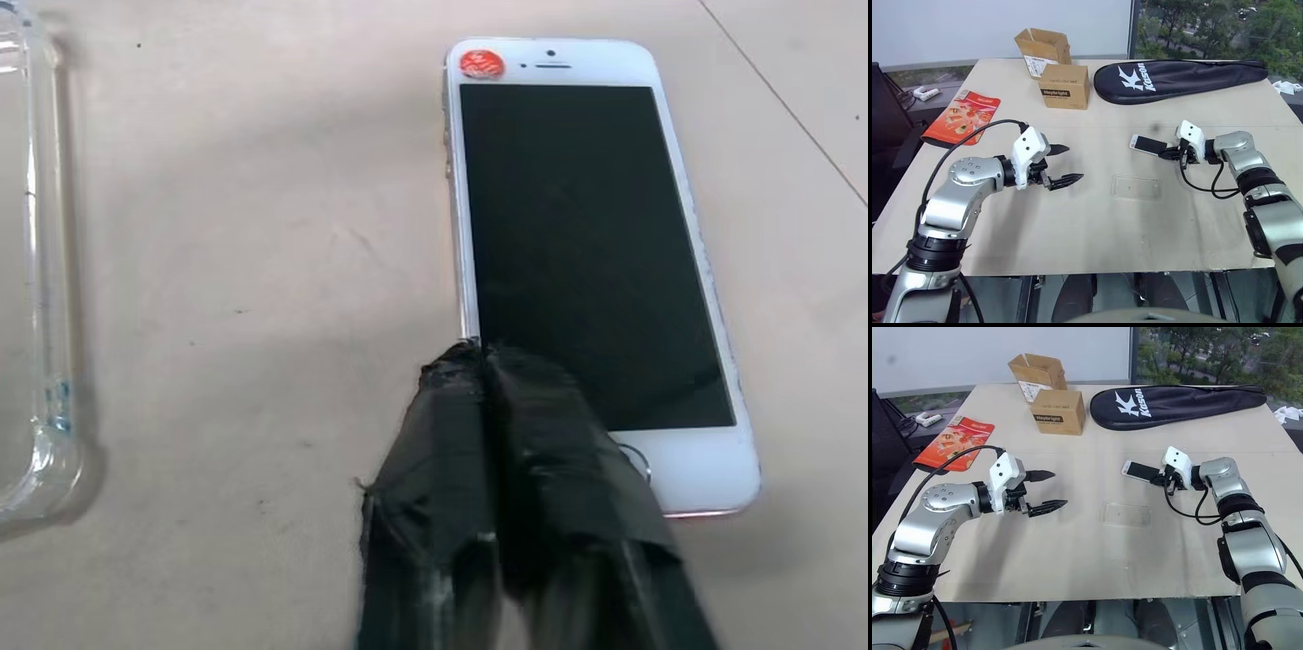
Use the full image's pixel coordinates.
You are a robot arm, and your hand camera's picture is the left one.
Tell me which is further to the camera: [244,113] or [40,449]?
[244,113]

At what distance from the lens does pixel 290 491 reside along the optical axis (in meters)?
0.099

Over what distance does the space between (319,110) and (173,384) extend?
0.074 m

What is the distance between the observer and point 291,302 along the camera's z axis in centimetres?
11.3

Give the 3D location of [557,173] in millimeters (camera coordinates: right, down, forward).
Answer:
(30, -35, 126)

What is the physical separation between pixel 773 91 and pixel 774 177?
1.18 inches

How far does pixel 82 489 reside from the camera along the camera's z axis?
9.7cm

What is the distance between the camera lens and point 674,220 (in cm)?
12.3

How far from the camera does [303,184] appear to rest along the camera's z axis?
0.407 ft

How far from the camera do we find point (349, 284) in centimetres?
11.5

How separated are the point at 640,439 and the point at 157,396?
0.094 m

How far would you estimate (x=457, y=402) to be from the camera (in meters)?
0.074

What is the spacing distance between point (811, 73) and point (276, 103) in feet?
0.471

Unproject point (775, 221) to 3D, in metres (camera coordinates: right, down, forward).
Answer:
(0.081, -0.023, 0.125)

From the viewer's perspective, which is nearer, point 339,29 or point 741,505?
point 741,505

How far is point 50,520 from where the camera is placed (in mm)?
95
